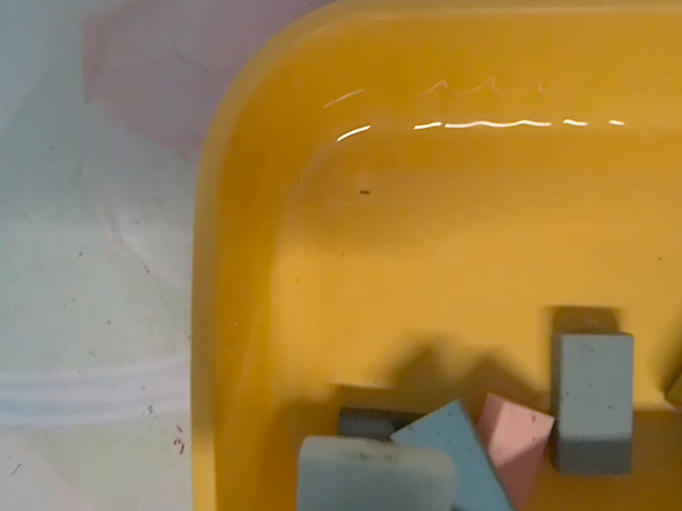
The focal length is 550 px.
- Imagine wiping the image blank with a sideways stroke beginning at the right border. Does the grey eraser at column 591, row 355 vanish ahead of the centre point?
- Yes.
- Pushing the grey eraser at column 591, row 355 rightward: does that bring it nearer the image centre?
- No.
